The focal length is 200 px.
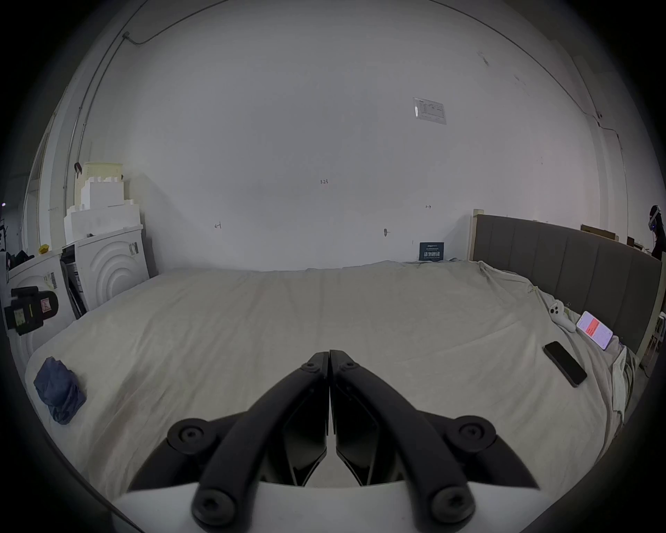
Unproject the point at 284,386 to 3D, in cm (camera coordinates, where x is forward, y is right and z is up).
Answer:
(6.8, -1.9, -4.8)

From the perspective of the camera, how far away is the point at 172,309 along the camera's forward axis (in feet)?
1.773

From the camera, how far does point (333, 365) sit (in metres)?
0.088

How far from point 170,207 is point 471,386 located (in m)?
1.603

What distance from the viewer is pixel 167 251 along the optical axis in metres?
1.029

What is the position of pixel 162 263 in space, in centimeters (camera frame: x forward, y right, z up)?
(104.7, -119.6, 2.8)

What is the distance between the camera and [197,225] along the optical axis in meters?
1.001

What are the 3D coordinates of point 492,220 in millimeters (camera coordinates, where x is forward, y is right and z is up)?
(831, 869, 253)

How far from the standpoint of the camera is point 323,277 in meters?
0.884

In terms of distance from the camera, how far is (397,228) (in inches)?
42.07

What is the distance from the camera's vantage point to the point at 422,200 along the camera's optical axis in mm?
1029

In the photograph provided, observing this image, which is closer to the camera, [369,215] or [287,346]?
[287,346]

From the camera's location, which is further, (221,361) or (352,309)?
(352,309)

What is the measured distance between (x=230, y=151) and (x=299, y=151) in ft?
1.329

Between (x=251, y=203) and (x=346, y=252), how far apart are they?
594 mm

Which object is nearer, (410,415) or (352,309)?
(410,415)

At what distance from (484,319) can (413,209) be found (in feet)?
2.508

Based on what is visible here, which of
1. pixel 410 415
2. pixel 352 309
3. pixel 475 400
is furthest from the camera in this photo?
pixel 352 309

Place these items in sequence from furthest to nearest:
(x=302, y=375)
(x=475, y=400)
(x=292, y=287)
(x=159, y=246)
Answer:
1. (x=159, y=246)
2. (x=292, y=287)
3. (x=475, y=400)
4. (x=302, y=375)

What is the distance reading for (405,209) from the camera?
3.413 feet

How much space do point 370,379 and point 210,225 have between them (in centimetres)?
123.2

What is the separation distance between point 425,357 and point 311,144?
1.064m

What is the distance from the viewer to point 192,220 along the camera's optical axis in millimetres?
992
